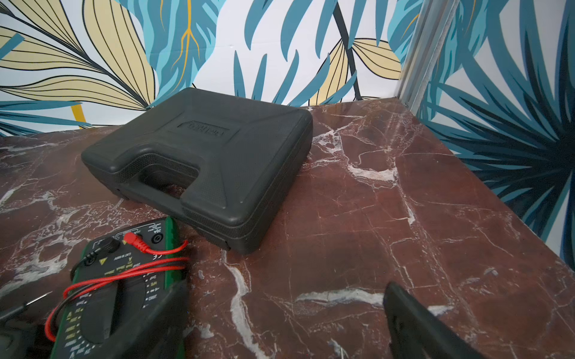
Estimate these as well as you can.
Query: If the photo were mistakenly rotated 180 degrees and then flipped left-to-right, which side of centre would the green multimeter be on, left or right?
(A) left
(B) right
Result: A
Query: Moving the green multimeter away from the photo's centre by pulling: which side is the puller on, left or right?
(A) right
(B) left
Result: B
